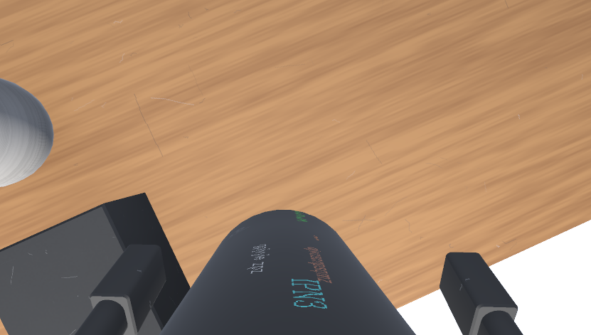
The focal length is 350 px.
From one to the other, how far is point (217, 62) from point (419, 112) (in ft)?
0.31

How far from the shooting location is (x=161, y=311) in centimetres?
12.6

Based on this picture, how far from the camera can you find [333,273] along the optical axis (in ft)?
0.25

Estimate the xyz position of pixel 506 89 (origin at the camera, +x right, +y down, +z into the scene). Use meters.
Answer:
(0.099, -0.037, 0.166)

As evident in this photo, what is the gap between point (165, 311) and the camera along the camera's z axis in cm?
12.9

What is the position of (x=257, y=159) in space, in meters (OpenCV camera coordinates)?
(-0.018, -0.004, 0.161)

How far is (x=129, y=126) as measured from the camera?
0.519 feet

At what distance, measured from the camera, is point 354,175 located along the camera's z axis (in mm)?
164

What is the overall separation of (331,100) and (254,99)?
0.04m

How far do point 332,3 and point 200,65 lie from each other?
0.07 meters

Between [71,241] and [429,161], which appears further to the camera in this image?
[429,161]

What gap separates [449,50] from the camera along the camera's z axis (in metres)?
0.16

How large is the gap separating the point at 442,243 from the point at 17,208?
194mm

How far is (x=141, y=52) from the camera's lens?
157 mm

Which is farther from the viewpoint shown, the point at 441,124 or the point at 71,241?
the point at 441,124

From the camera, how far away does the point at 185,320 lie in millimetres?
63

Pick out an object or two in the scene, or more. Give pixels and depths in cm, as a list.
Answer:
- box (74, 266): 12.0 cm
